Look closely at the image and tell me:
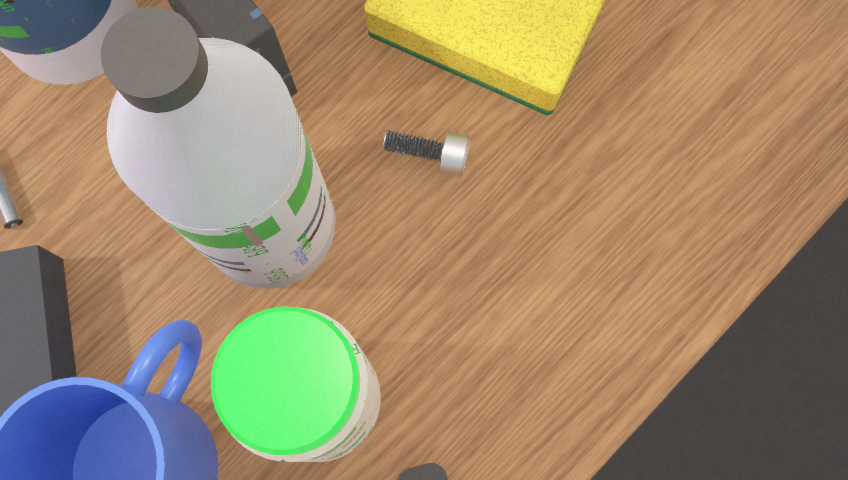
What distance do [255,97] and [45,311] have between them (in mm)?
195

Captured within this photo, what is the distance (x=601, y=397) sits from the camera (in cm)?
49.1

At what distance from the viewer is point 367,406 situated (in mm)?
410

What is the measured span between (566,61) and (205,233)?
212 millimetres

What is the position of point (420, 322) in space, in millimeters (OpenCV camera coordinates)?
(-2, 42, 501)

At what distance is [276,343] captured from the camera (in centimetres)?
38.0

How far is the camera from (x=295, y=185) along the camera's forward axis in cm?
39.0

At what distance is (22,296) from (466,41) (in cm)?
25.1

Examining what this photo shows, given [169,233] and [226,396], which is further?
[169,233]

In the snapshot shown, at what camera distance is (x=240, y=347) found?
14.94 inches

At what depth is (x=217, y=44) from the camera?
1.152 feet

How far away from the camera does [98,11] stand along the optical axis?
19.29 inches

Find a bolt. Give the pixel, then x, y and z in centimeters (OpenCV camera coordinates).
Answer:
[428,149], at (0.2, -4.7, 50.5)

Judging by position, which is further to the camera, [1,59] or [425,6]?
[1,59]

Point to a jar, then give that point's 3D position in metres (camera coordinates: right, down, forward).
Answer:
(295, 386), at (-0.049, 0.056, 0.376)

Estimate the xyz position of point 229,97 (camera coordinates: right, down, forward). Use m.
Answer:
(-0.066, -0.048, 0.331)

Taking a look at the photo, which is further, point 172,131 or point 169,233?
point 169,233

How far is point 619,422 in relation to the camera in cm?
48.8

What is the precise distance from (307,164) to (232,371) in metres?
0.089
